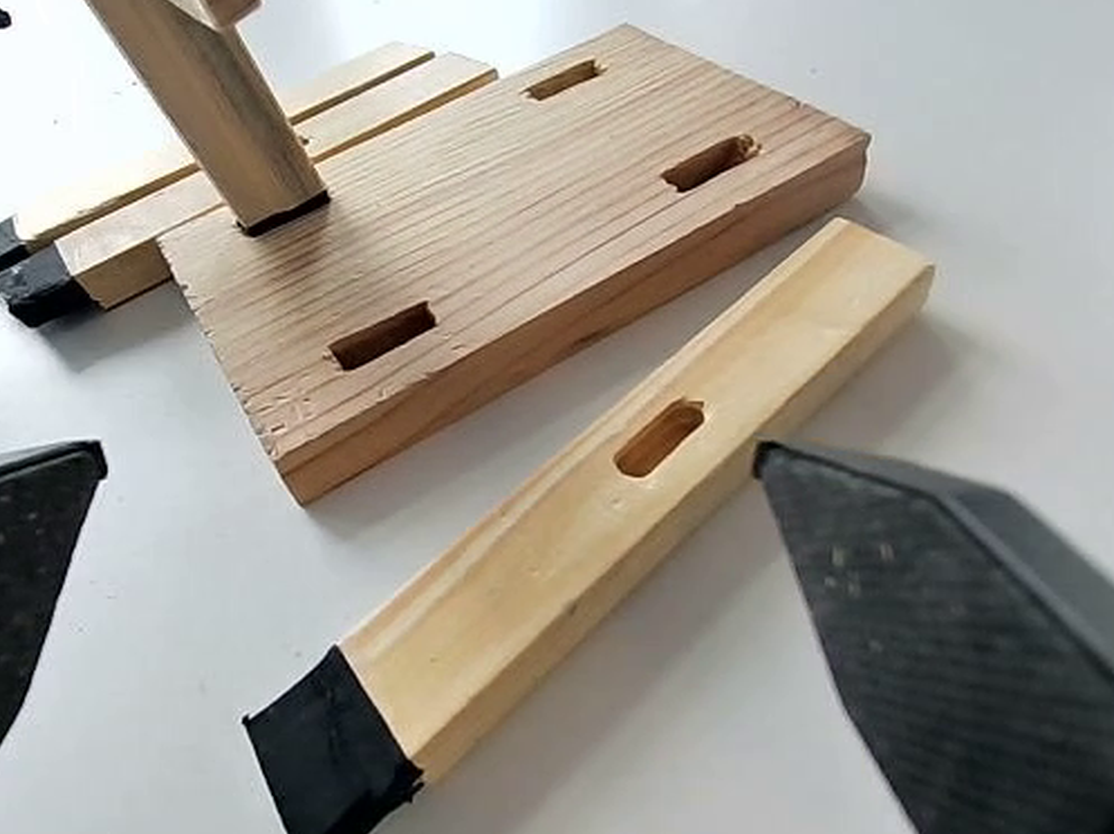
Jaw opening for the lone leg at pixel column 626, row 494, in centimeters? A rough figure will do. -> 4cm
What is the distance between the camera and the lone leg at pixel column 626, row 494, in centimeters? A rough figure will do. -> 17cm
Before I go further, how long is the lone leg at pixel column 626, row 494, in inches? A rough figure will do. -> 9in
